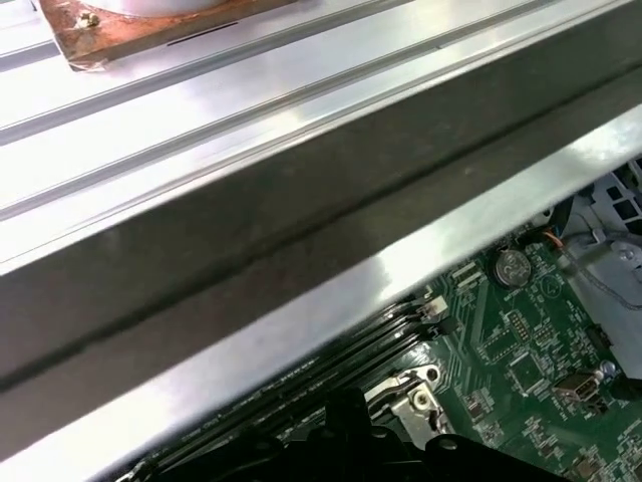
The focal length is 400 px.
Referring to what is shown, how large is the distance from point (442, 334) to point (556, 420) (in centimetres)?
7.9

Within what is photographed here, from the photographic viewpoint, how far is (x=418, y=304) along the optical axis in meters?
0.185

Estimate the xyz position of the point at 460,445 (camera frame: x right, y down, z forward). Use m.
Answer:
(0.037, 0.053, 0.105)

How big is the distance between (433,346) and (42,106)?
0.233 m

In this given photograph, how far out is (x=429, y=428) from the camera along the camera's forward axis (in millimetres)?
177

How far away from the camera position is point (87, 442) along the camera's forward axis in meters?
0.104

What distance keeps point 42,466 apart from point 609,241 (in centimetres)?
29.3

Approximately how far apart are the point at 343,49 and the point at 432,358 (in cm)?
18.7

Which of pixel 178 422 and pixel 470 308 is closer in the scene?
pixel 178 422

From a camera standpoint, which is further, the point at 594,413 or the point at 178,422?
the point at 594,413

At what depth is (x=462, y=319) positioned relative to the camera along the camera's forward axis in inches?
7.84

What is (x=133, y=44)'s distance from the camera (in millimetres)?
215

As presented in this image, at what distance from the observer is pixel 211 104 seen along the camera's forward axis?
219 millimetres

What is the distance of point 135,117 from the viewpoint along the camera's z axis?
20.9 cm

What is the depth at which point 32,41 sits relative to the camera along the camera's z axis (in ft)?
0.690

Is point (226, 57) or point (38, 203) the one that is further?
point (226, 57)

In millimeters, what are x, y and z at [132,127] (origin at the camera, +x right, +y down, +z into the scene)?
(-99, -62, 208)
